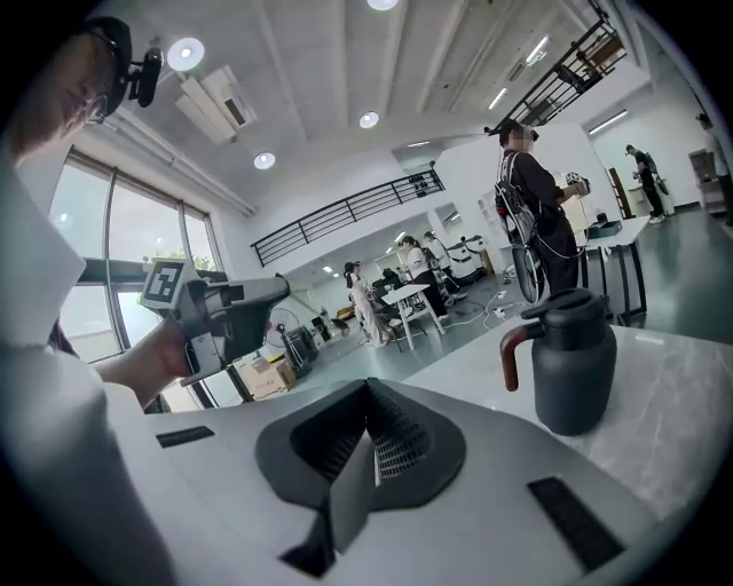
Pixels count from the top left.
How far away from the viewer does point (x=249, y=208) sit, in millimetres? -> 4036
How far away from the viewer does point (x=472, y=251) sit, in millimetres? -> 3746
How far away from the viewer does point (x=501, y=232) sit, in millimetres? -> 3175
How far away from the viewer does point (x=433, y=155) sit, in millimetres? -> 5794
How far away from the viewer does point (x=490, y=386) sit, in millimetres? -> 330
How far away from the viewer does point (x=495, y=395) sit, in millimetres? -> 299
